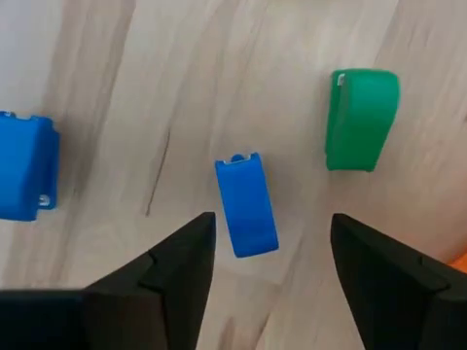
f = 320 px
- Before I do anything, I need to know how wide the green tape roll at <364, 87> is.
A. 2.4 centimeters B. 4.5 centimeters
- A
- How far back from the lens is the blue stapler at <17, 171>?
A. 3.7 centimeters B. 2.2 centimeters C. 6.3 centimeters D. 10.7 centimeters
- D
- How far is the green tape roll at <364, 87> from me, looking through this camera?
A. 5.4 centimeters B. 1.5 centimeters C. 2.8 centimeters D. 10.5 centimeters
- D
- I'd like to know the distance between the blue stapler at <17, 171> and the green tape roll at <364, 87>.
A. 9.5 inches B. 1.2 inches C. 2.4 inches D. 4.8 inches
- D
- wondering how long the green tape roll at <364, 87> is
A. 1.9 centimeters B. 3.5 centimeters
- B
